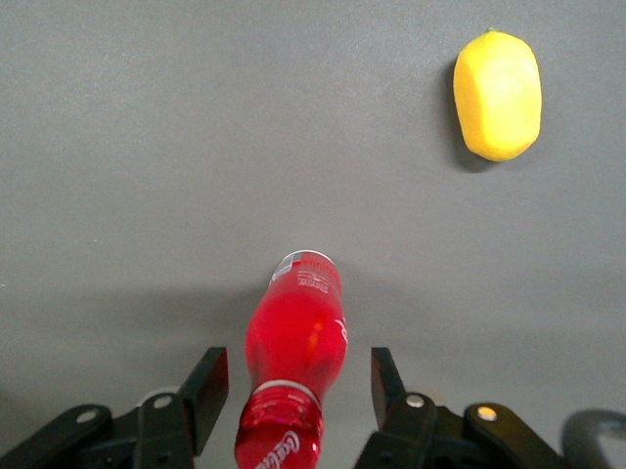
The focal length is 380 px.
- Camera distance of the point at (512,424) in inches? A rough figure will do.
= 4
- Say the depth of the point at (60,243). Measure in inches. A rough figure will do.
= 12
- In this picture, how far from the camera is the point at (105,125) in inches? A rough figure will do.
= 11
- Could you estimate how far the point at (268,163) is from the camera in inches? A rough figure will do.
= 11
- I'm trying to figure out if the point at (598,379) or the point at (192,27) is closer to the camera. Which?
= point at (192,27)
